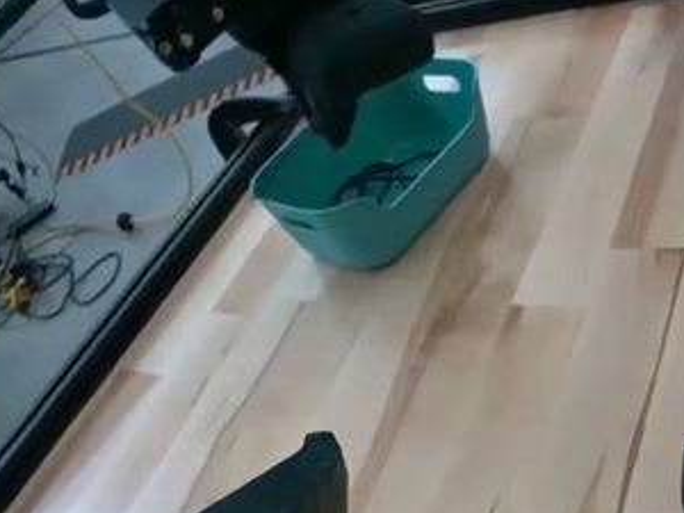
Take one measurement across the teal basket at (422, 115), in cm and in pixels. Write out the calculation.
Actual span ≈ 16.1 cm
Opposite edges: (300, 243), (474, 69)
Span in the image = √((474 - 300)² + (243 - 69)²) = 246 px
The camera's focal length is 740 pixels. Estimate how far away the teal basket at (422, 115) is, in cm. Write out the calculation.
Depth = focal length · actual span / span in the image = 740 · 16.1 / 246 = 48.4 cm
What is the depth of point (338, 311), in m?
0.452
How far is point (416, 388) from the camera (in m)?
0.387
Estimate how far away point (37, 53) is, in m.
4.455
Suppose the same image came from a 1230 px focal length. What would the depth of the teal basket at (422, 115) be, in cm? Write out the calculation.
Depth = focal length · actual span / span in the image = 1230 · 16.1 / 246 = 80.5 cm
